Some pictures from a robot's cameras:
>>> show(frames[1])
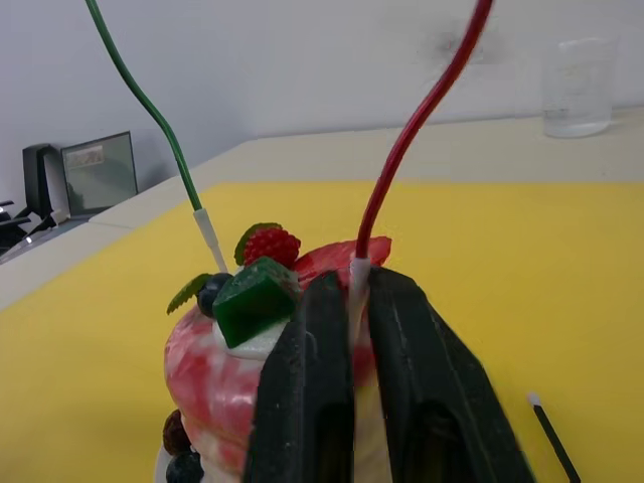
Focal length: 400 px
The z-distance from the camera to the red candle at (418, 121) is 3.4 in.
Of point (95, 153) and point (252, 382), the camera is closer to point (252, 382).
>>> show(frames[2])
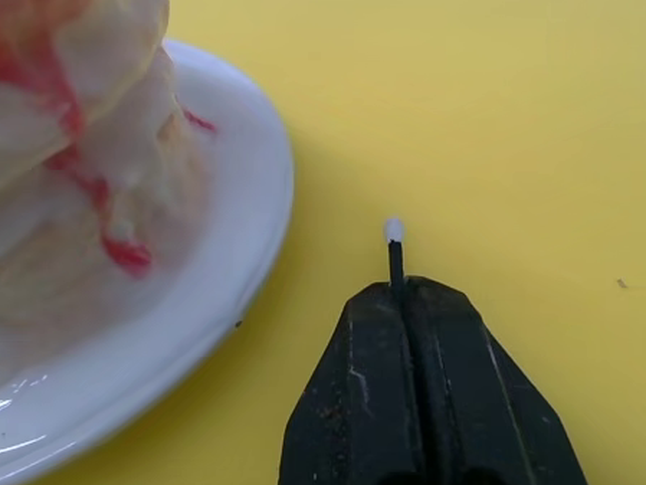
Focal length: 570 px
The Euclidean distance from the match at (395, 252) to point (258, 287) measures 1.1 in.
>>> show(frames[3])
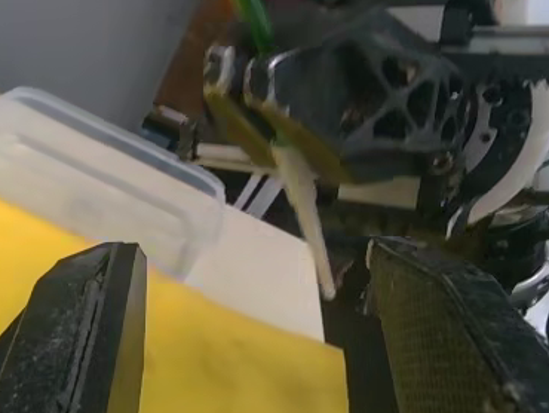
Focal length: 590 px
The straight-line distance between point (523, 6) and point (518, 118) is 1.0 in.
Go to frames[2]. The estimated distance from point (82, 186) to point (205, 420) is 1.7 in.
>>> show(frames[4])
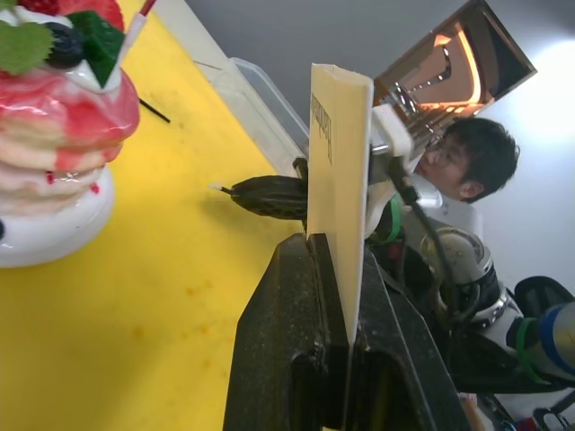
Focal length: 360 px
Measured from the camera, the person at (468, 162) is 34.4 in away.
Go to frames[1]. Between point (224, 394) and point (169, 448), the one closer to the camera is point (224, 394).
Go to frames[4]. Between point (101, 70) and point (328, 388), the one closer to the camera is point (328, 388).
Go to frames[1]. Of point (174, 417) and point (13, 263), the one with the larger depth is point (13, 263).
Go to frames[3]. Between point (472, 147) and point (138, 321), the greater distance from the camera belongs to point (472, 147).
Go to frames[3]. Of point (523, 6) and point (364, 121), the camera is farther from point (523, 6).
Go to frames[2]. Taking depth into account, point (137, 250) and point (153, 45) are 1.2 in apart.
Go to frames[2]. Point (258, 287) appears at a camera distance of 3.7 in.
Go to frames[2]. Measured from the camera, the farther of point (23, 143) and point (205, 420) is point (205, 420).
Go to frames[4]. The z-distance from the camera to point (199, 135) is 14.0 in.
